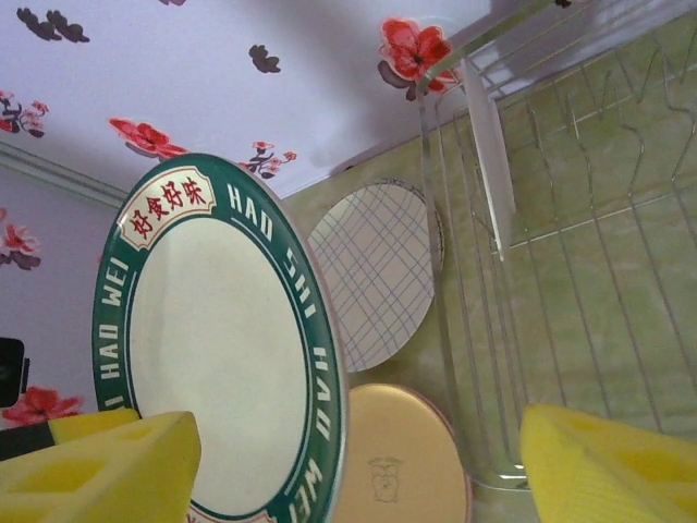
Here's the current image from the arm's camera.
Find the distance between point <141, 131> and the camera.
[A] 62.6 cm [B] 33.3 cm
A
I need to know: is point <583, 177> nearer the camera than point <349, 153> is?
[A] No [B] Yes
B
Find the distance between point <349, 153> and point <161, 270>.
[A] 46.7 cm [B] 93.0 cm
A
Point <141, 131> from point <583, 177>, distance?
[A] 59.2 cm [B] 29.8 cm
A
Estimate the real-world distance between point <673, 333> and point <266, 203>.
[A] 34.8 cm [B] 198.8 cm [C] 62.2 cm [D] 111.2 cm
A
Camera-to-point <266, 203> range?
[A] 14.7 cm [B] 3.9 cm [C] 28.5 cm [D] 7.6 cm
A
